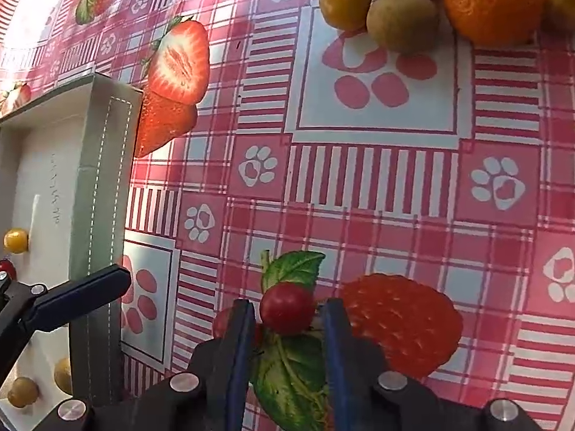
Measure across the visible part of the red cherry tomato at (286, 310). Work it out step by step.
Physical size ~ 2.1 cm
Endpoints: (284, 336), (290, 282)
Size in the image = sqrt((290 - 284)**2 + (336 - 282)**2) = 54 px
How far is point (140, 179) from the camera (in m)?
0.200
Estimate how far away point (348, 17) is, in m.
0.132
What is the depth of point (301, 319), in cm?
13.4
